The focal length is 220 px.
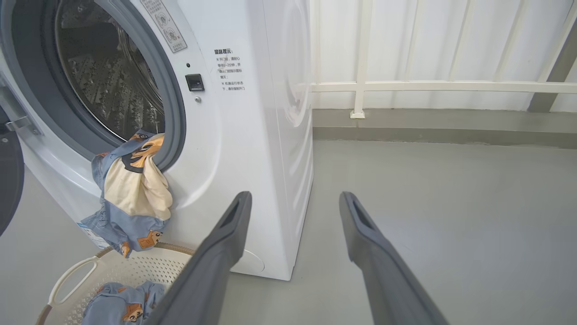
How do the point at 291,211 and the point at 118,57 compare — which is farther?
the point at 118,57

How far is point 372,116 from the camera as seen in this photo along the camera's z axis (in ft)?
3.302

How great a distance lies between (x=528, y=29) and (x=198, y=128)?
1.177 metres

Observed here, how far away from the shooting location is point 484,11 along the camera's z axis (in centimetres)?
74.2

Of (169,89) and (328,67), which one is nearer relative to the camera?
(169,89)

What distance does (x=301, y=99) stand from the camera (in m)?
0.476

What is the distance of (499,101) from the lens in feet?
3.039

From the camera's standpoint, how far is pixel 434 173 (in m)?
0.744

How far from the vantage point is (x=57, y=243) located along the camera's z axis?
650 millimetres

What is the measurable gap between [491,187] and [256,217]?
74.7cm

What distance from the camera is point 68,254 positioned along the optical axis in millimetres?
615

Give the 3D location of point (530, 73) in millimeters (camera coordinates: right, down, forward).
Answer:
(964, -351, 820)

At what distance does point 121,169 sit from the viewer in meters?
0.375

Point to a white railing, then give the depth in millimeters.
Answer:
(428, 85), 885 millimeters

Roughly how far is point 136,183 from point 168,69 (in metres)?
0.202

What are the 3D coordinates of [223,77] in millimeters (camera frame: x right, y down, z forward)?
(-73, -96, 249)

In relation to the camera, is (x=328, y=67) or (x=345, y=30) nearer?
(x=345, y=30)

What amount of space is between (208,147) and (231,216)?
26.9 cm
